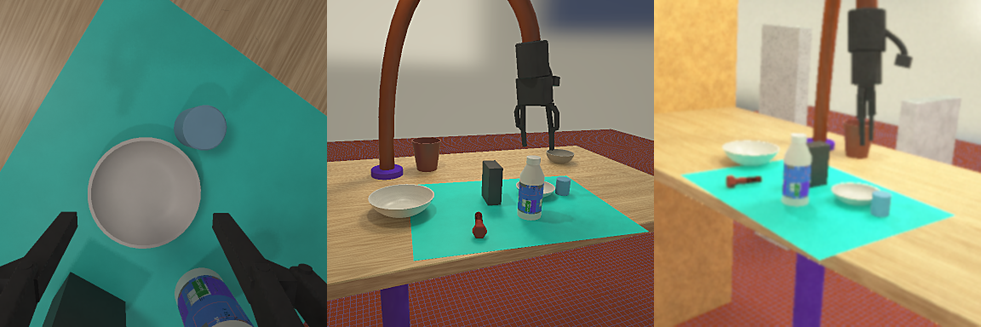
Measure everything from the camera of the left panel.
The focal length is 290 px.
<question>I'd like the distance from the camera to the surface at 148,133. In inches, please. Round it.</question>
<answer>I'd estimate 11 inches.</answer>
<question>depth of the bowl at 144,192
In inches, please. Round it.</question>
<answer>11 inches.</answer>
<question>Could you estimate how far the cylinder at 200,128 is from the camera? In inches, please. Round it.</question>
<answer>Depth: 9 inches.</answer>
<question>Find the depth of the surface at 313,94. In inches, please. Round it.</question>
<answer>Maybe 11 inches.</answer>
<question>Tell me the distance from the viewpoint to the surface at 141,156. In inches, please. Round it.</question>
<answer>Around 11 inches.</answer>
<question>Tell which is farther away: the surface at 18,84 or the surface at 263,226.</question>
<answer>The surface at 263,226, I'd say.</answer>
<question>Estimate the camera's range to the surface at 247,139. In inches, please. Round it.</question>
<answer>It's roughly 11 inches from the lens.</answer>
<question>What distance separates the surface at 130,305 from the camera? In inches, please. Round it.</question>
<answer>Close to 11 inches.</answer>
